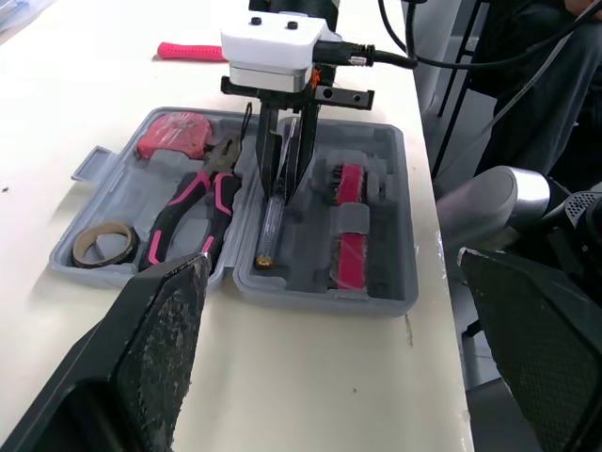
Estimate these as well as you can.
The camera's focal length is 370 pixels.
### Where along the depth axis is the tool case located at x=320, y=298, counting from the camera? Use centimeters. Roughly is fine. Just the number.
22

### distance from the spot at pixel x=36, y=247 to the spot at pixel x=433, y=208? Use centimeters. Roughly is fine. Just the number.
30

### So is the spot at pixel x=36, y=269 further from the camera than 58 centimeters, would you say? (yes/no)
No.

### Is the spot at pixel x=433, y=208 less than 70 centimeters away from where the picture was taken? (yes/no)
Yes.

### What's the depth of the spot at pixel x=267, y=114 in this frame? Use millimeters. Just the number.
245

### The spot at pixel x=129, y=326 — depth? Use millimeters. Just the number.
61

